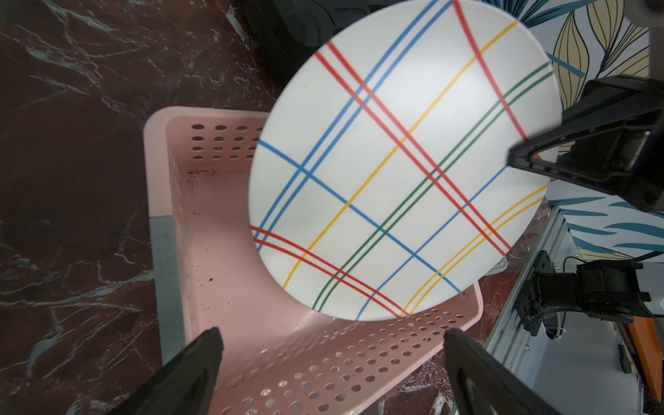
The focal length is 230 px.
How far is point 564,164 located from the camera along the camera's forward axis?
0.19 m

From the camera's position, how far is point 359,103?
14.3 centimetres

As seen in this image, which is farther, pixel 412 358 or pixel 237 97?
pixel 237 97

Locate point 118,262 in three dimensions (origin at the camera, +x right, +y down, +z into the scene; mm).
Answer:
(-167, 41, 182)

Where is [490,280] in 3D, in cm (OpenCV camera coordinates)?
(29.5, 12.8, 43.2)

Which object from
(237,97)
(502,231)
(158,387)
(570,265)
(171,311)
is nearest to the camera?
(158,387)

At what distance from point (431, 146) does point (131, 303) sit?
25.4 centimetres

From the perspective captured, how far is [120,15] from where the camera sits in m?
0.22

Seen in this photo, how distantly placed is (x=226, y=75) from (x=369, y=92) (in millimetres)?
195

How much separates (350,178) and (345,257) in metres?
0.06

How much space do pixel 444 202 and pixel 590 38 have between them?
2.208ft

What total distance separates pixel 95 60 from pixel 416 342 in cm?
38.2

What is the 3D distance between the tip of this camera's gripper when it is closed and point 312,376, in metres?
0.14

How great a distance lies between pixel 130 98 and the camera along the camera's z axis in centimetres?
20.8

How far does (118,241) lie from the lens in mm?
185

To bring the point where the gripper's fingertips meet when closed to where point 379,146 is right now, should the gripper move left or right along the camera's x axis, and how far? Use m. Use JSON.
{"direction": "right", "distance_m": 0.033}

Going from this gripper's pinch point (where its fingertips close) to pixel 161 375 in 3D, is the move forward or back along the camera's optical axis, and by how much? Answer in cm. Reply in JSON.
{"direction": "back", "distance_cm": 2.7}

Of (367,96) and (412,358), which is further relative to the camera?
(412,358)

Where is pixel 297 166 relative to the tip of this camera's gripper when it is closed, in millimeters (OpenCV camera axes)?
(-22, -75, 56)

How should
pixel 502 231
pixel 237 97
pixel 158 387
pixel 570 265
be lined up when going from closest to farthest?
1. pixel 158 387
2. pixel 502 231
3. pixel 237 97
4. pixel 570 265

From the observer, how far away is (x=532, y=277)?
0.49 metres

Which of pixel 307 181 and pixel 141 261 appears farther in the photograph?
pixel 141 261

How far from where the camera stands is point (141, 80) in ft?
0.71

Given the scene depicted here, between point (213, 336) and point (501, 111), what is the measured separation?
213mm

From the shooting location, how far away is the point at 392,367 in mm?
202

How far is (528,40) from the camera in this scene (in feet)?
0.48

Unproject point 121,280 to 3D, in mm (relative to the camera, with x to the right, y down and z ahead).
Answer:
(-163, 54, 181)
